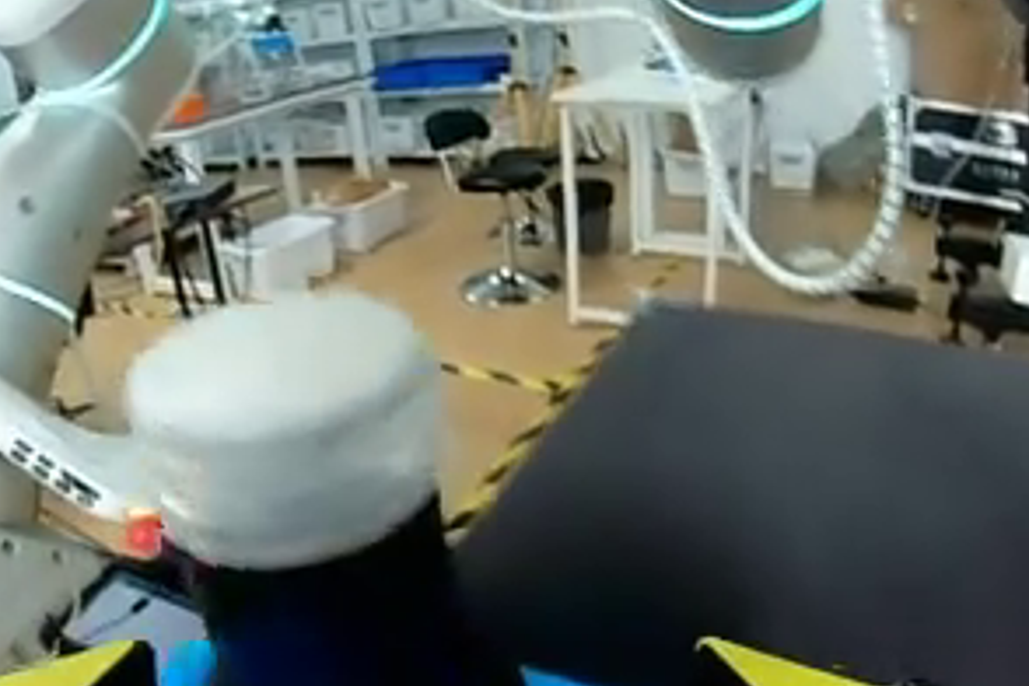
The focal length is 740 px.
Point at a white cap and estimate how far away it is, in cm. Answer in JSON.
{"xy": [292, 414], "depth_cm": 8.4}
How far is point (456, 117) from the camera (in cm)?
243.1
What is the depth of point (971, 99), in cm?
272.0
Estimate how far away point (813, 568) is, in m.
0.31
